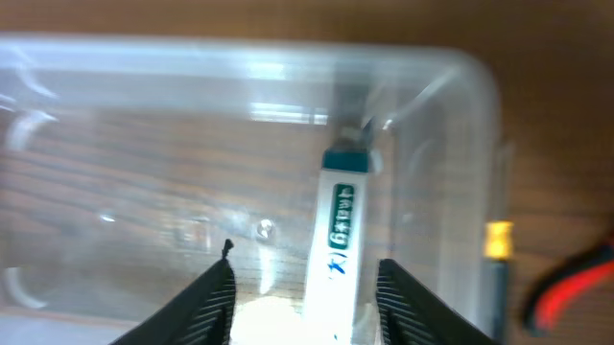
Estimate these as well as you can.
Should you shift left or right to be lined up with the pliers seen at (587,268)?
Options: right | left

right

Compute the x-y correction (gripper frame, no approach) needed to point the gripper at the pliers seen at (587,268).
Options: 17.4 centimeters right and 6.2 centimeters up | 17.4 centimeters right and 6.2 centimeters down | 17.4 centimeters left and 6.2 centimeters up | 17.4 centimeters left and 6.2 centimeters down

17.4 centimeters right and 6.2 centimeters down

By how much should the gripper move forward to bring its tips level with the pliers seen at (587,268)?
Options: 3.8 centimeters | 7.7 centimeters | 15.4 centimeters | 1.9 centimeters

7.7 centimeters

